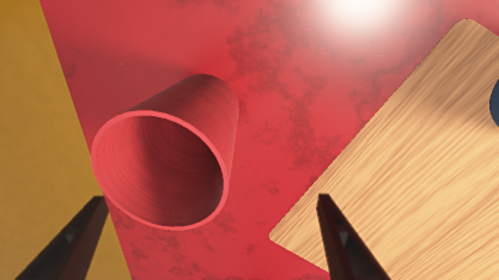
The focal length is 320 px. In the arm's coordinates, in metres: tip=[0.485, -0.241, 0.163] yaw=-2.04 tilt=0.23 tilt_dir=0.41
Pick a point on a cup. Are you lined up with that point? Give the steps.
Cup: pixel (169, 154)
Going straight down, the gripper lands at: (268, 54)
Error right in the picture ≈ -0.077 m
Error up in the picture ≈ -0.076 m
Picture right, in the arm's axes = (cos(yaw), sin(yaw)) = (cos(-2.04), sin(-2.04)) = (-0.452, -0.892)
Picture up, in the arm's axes = (-sin(yaw), cos(yaw)) = (0.892, -0.452)
Move = error right · picture right + error up · picture up = -0.077 · (-0.452, -0.892) + (-0.076) · (0.892, -0.452) = (-0.033, 0.103) m
New position = tip + move = (0.485, -0.241) + (-0.033, 0.103) = (0.452, -0.138) m
Length of the move = √((-0.033)² + 0.103²) = 0.108 m
Lined up (within 0.02 m)? 0.108 ≥ 0.02, so no
